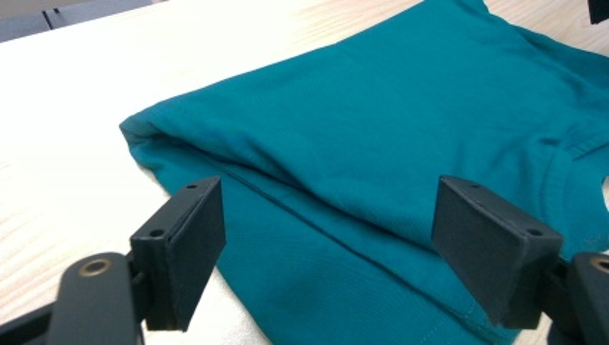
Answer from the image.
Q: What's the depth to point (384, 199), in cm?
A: It's about 17.4 centimetres away.
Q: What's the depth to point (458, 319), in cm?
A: It's about 13.5 centimetres away.
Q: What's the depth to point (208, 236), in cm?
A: It's about 8.8 centimetres away.
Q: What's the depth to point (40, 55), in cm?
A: It's about 27.7 centimetres away.
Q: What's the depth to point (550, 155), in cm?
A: It's about 20.2 centimetres away.
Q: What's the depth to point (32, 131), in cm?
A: It's about 21.1 centimetres away.
